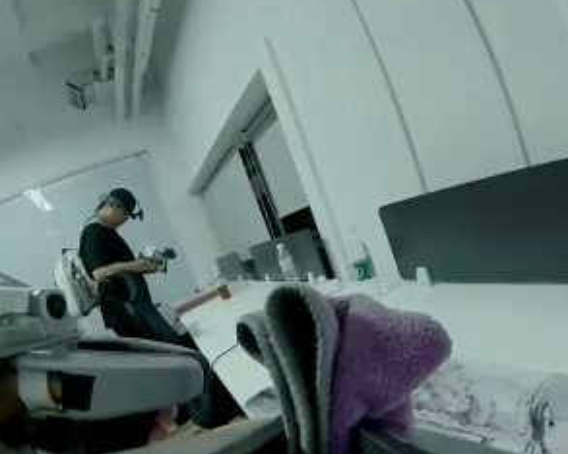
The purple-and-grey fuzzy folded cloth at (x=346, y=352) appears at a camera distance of 9.2 cm.
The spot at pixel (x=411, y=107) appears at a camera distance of 76.5 cm.
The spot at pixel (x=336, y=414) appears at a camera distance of 8.2 cm.
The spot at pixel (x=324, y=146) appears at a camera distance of 112.8 cm.
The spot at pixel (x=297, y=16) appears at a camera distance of 102.5 cm.
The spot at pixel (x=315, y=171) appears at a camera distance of 121.9 cm.
